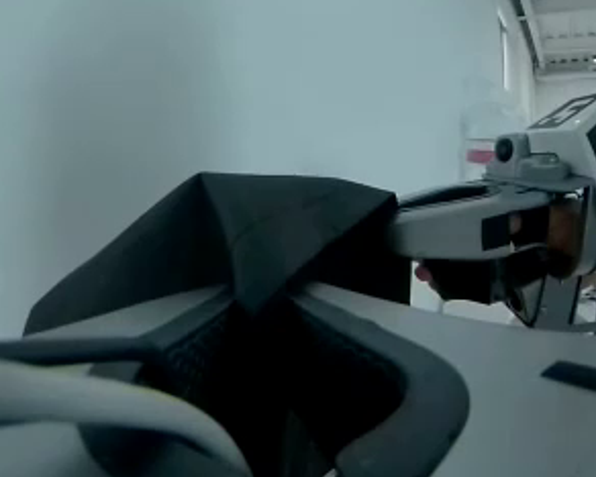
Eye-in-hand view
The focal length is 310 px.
- Estimate depth: the point at 527,5. Answer in centimetres.
= 231.1
- What's the depth of the point at 66,21 in this frame in centimetres?
= 22.0
- what depth is the point at 66,178 at
Answer in centimetres.
= 28.6
